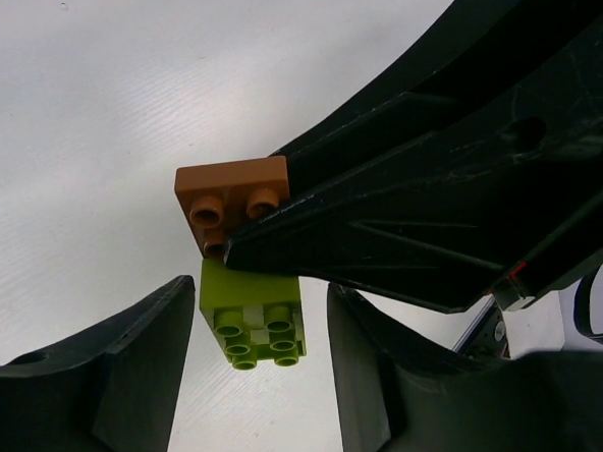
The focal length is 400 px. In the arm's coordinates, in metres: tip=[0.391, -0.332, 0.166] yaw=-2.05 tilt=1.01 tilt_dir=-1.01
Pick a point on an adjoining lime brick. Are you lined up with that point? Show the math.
Adjoining lime brick: at (254, 321)
Spot straight below the gripper: (133, 255)
Gap right in the image ≈ -0.016 m, ignoring height (the point only appears right of the landing spot because of the viewpoint)
Gap up in the image ≈ -0.007 m
Image right, in the arm's axes = (cos(yaw), sin(yaw)) = (cos(-2.05), sin(-2.05)) = (-0.461, -0.887)
Image up, in the arm's axes = (-sin(yaw), cos(yaw)) = (0.887, -0.461)
Move = gap right × image right + gap up × image up = -0.016 × (-0.461, -0.887) + (-0.007) × (0.887, -0.461) = (0.001, 0.017) m
Goal = tip + move = (0.391, -0.332) + (0.001, 0.017) = (0.392, -0.315) m
Distance to move = √(0.001² + 0.017²) = 0.017 m
Lined up (within 0.02 m)? 0.017 < 0.02, so yes
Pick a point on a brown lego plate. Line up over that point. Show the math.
Brown lego plate: at (231, 188)
Spot straight below the gripper: (133, 255)
Gap right in the image ≈ -0.030 m, ignoring height (the point only appears right of the landing spot because of the viewpoint)
Gap up in the image ≈ 0.033 m
Image right, in the arm's axes = (cos(yaw), sin(yaw)) = (cos(-2.05), sin(-2.05)) = (-0.461, -0.887)
Image up, in the arm's axes = (-sin(yaw), cos(yaw)) = (0.887, -0.461)
Move = gap right × image right + gap up × image up = -0.030 × (-0.461, -0.887) + 0.033 × (0.887, -0.461) = (0.043, 0.011) m
Goal = tip + move = (0.391, -0.332) + (0.043, 0.011) = (0.434, -0.321) m
Distance to move = √(0.043² + 0.011²) = 0.044 m
Lined up to begin with (within 0.02 m)? 0.044 ≥ 0.02, so no
